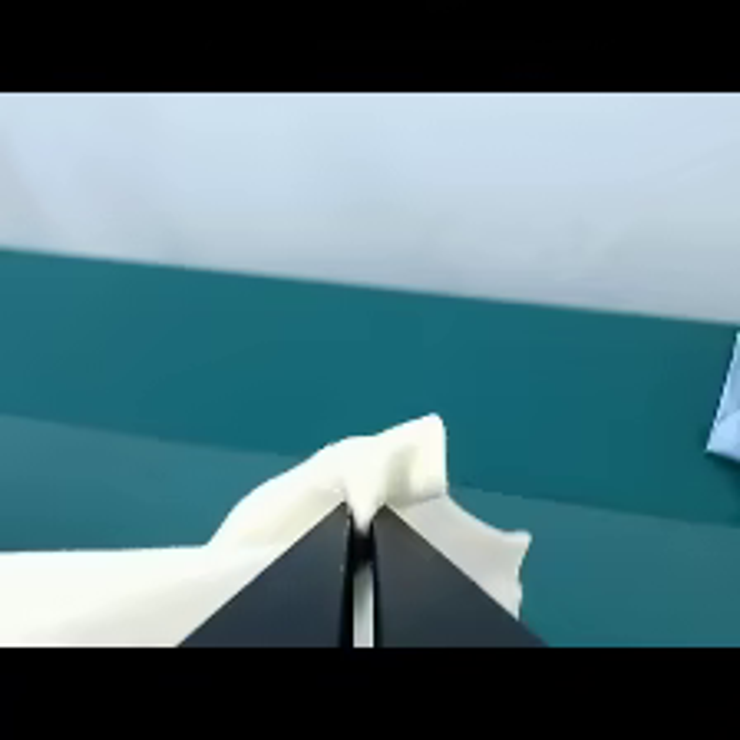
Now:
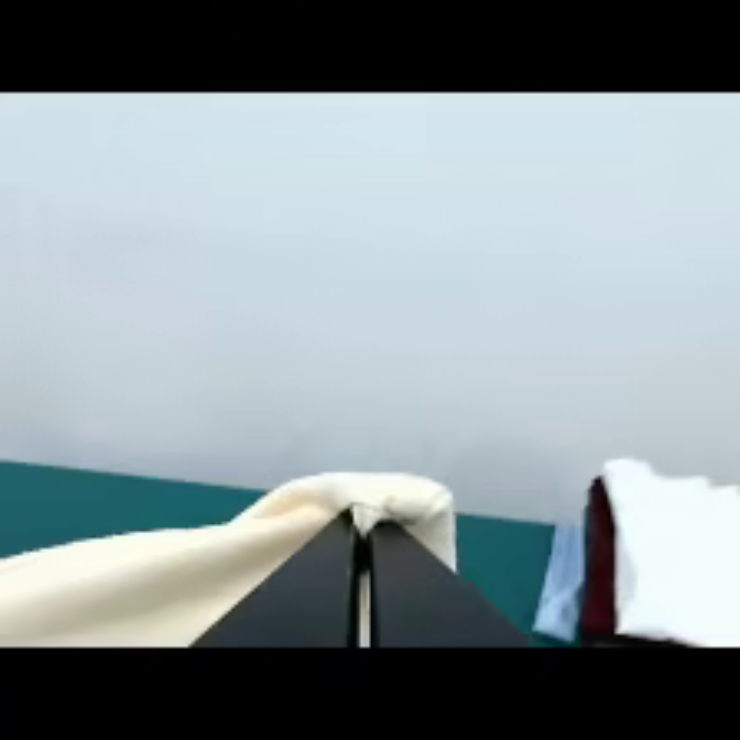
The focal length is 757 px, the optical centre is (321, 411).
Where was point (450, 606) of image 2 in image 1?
on the gripper
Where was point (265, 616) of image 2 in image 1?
on the gripper
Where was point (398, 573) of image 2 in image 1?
on the gripper
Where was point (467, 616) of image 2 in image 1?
on the gripper
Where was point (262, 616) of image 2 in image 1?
on the gripper
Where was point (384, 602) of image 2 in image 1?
on the gripper
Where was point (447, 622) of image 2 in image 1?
on the gripper
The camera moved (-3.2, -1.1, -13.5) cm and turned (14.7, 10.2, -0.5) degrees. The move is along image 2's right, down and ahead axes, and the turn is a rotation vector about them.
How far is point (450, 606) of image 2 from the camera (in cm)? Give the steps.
Match in image 1: it moves with the camera, so can't triangulate
Estimated depth ≈ 11.6 cm
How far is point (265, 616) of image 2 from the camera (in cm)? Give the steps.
Match in image 1: it moves with the camera, so can't triangulate
Estimated depth ≈ 11.3 cm
